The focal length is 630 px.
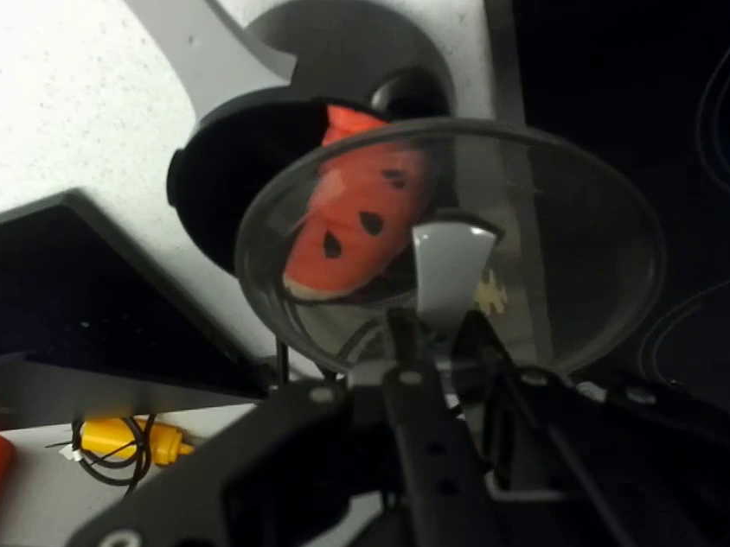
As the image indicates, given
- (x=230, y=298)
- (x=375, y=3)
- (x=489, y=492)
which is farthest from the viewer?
(x=230, y=298)

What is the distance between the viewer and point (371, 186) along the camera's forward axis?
0.509ft

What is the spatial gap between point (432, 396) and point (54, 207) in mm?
310

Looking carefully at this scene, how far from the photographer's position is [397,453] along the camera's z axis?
0.098 meters

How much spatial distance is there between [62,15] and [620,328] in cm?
26.3

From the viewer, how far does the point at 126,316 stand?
0.438 meters

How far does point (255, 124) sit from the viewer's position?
0.693ft

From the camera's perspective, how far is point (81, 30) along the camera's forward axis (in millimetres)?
281

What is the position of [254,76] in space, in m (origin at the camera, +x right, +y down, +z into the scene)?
(-0.036, -0.065, 0.206)

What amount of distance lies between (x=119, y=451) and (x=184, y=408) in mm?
135

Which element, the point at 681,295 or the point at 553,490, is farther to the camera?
the point at 681,295

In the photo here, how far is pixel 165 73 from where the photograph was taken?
0.296 metres

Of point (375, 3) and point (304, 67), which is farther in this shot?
point (375, 3)

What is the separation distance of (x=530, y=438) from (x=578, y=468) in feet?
0.054

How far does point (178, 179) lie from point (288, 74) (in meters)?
0.061

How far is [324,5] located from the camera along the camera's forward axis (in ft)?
0.827

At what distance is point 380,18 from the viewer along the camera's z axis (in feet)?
0.840

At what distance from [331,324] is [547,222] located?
7.0 centimetres

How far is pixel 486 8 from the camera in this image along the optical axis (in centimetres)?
25.7

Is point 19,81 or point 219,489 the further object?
point 19,81

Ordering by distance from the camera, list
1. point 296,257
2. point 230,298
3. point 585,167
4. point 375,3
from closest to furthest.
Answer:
1. point 585,167
2. point 296,257
3. point 375,3
4. point 230,298

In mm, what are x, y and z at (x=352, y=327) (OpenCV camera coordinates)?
(-4, 17, 193)

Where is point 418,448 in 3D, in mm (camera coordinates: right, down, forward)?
(8, 27, 98)
